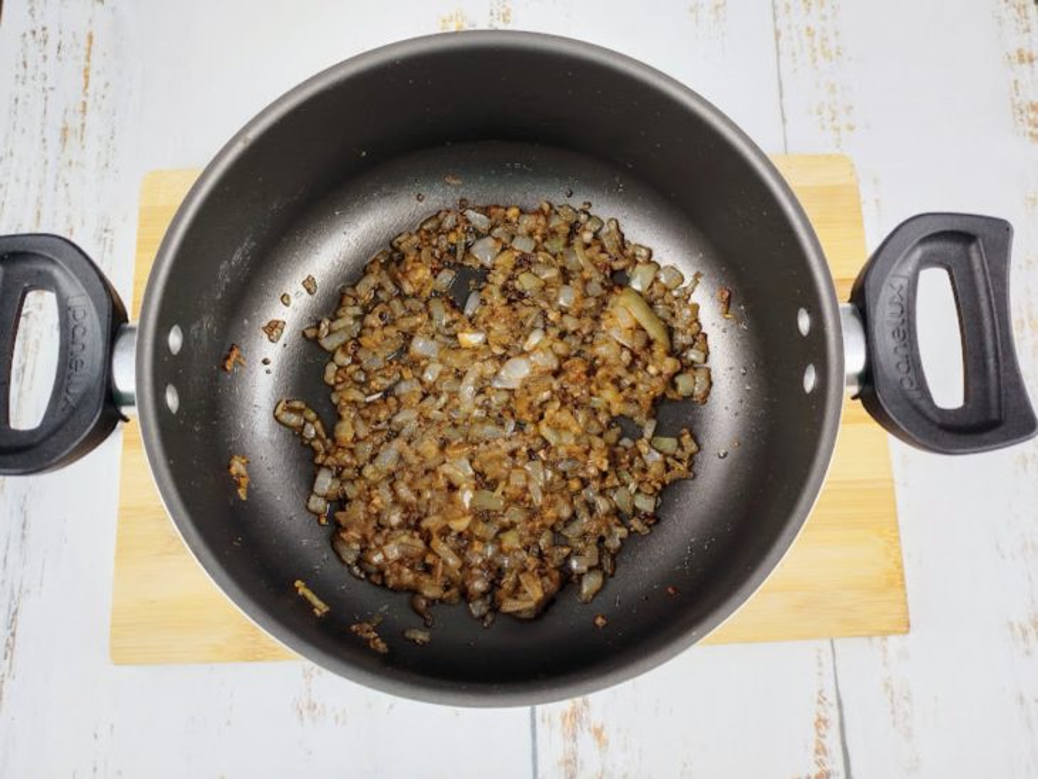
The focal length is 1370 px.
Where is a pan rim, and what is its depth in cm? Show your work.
Position in the image: (432, 684)
Opposite edges: (142, 388), (842, 354)
Size in pixels = √((842 - 142)² + (388 - 354)²) = 701 px
Actual size ≈ 24.5 cm
Depth = focal length · actual size / size in pixels = 1370 · 24.5 / 701 = 47.9 cm
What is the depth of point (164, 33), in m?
0.637
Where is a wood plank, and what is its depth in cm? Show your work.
Position in the image: (782, 610)
Opposite edges: (117, 542), (885, 474)
Size in pixels = √((885 - 117)² + (542 - 474)²) = 771 px
Actual size ≈ 30.9 cm
Depth = focal length · actual size / size in pixels = 1370 · 30.9 / 771 = 54.9 cm
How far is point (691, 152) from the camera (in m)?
0.529
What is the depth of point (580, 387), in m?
0.550
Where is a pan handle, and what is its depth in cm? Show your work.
Position in the image: (978, 336)
Opposite edges: (930, 213), (959, 452)
Size in pixels = √((959 - 930)² + (452 - 213)²) = 241 px
Actual size ≈ 8.7 cm
Depth = focal length · actual size / size in pixels = 1370 · 8.7 / 241 = 49.5 cm
